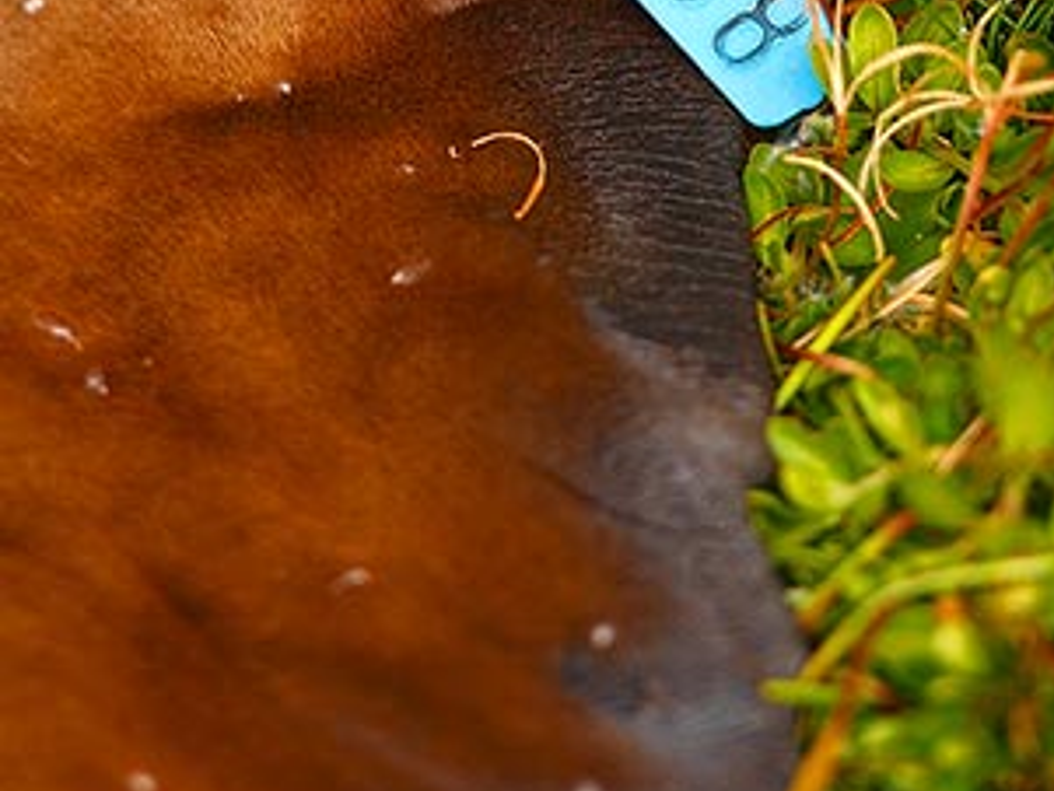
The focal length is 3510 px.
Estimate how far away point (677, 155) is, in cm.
35.7
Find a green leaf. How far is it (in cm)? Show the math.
Location: (1024, 397)
Edge pixels: (999, 334), (1041, 456)
Apparent size = sqrt((1041 - 999)^2 + (456 - 334)^2) = 129 px
Real size ≈ 1.2 cm
Depth = focal length * real size / apparent size = 3510 * 1.2 / 129 = 32.7 cm
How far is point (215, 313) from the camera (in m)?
0.339
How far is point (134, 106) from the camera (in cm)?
35.2
